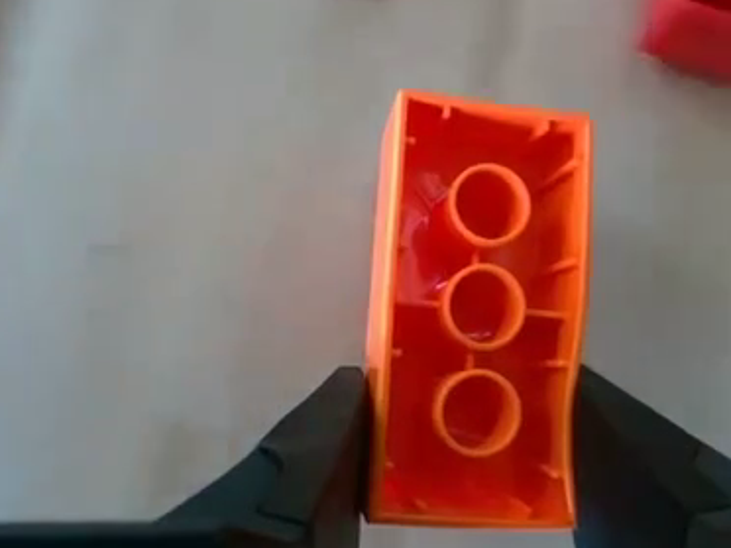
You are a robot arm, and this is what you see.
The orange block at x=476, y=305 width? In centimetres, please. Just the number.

3.2

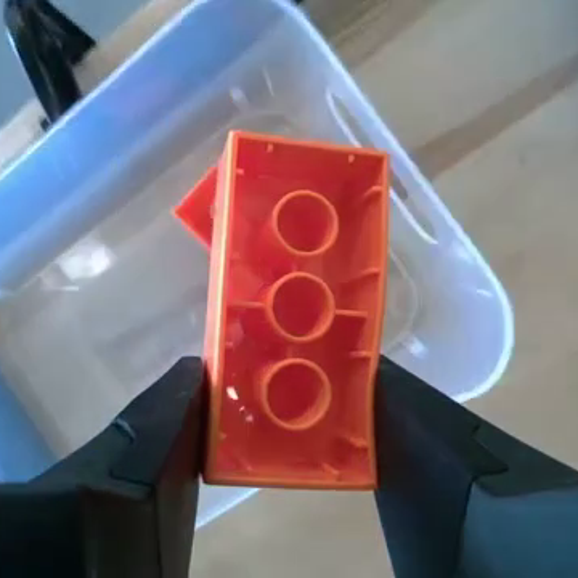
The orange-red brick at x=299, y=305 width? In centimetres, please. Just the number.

3.1

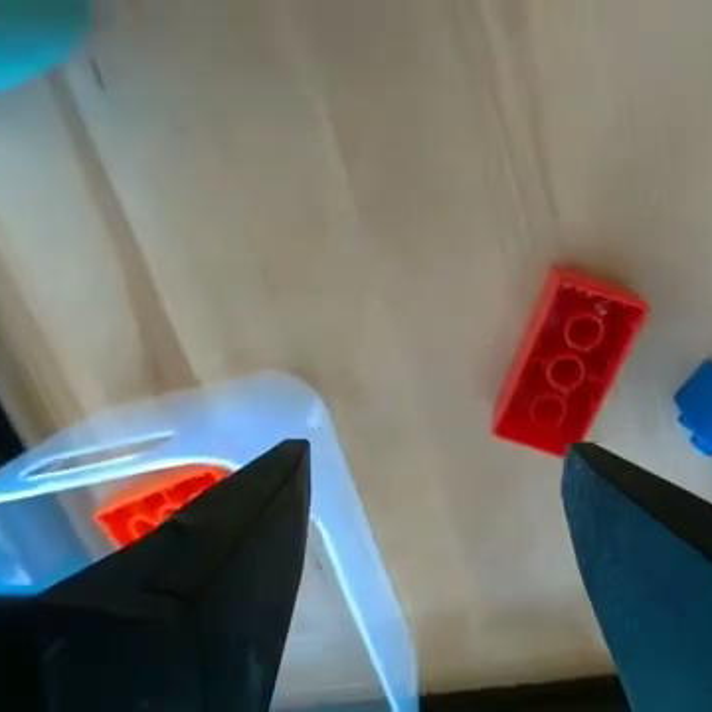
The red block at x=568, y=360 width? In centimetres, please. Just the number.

3.5

